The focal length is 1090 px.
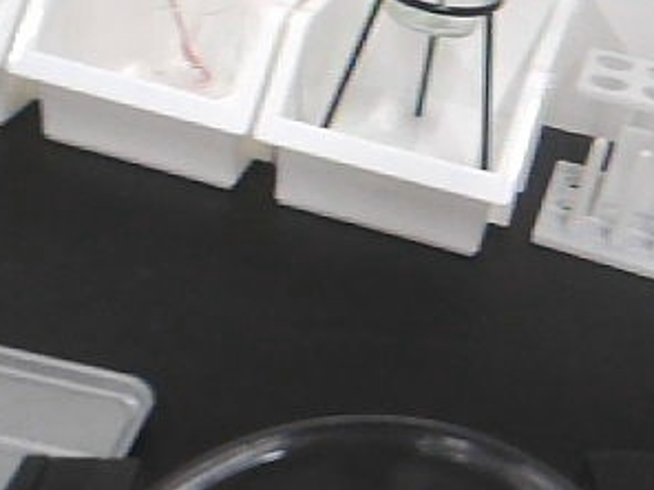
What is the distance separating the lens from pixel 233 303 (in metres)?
0.59

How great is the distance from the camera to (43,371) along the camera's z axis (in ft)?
1.71

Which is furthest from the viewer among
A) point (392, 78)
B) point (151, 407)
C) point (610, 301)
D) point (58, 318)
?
point (392, 78)

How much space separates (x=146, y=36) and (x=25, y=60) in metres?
0.14

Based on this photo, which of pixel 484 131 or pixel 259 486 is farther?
pixel 484 131

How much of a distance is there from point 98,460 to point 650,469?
5.7 cm

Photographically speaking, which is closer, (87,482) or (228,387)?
(87,482)

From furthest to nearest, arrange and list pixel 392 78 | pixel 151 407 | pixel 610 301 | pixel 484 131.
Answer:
pixel 392 78, pixel 484 131, pixel 610 301, pixel 151 407

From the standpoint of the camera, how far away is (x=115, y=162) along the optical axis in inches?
27.60

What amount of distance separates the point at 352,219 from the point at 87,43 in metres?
0.21

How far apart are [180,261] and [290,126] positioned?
10.2cm

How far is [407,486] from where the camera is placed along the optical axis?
0.11 metres

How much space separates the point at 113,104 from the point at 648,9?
14.99 inches

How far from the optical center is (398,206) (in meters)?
0.66

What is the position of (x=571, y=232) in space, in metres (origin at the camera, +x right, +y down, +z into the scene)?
(0.155, -0.008, 0.688)

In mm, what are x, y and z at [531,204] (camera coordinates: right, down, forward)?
(137, -27, 725)

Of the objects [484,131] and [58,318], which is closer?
[58,318]

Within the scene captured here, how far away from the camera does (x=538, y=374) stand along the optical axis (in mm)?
580

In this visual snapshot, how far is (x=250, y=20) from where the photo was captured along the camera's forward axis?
79.3 centimetres

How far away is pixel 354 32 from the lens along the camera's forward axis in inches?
28.52

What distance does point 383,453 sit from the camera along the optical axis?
0.11 meters

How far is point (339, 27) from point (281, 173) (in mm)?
107

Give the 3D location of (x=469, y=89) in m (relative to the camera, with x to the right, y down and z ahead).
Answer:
(0.103, -0.113, 0.784)
